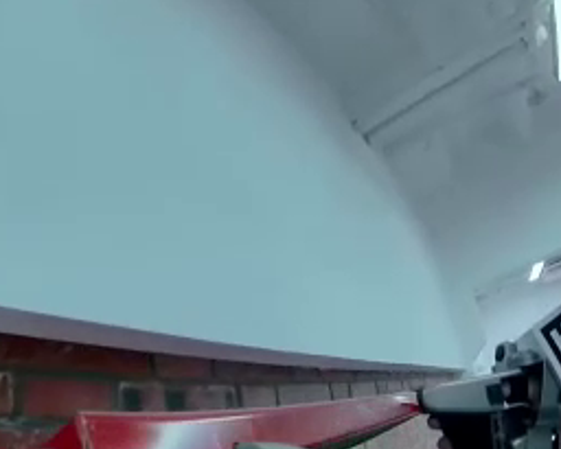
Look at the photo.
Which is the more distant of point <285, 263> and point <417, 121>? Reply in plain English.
Point <417, 121>.
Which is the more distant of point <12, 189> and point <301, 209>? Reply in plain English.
Point <301, 209>.
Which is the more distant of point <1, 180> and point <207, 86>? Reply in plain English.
Point <207, 86>.
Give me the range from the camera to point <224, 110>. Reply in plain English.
That's 63.8 centimeters.
